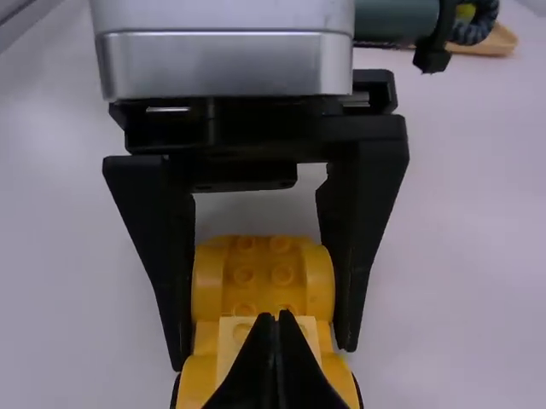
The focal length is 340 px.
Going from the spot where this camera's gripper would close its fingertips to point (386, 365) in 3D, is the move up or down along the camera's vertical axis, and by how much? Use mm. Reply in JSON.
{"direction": "down", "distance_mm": 31}

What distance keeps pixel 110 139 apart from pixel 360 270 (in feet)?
0.61

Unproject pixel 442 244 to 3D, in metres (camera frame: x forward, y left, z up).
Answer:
(0.186, -0.094, -0.020)

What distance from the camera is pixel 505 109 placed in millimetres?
296

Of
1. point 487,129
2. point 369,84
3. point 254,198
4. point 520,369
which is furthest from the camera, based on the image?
point 487,129

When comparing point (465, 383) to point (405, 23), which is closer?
point (405, 23)

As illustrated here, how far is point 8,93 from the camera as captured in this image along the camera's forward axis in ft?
0.82

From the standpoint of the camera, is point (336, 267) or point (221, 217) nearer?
point (336, 267)

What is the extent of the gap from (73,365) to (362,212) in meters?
0.13

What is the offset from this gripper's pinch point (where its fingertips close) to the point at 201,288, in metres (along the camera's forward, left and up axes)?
(0.031, 0.028, 0.005)

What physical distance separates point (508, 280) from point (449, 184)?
0.07 m

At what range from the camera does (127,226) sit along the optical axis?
0.11m

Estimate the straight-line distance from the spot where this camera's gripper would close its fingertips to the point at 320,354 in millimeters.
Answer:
21

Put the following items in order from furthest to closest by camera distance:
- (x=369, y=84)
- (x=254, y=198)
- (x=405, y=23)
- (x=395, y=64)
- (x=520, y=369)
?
1. (x=395, y=64)
2. (x=254, y=198)
3. (x=520, y=369)
4. (x=369, y=84)
5. (x=405, y=23)

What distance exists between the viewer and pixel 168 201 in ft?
0.36

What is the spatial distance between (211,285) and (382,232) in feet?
0.22

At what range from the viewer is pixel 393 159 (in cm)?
11.5

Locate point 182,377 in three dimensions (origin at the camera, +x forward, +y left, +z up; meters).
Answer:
(0.103, 0.028, -0.053)

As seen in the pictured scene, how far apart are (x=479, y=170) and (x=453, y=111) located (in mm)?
78

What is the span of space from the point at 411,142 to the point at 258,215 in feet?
0.45

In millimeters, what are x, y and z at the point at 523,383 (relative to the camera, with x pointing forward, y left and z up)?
(139, -105, -74)

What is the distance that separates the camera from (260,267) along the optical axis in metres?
0.14

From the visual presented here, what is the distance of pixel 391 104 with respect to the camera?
0.405ft

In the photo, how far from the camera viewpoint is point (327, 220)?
155 millimetres

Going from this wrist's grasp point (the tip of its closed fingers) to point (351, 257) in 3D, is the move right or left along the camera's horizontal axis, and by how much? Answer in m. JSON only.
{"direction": "right", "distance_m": 0.028}

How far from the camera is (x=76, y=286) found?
152mm

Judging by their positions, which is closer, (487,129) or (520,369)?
(520,369)
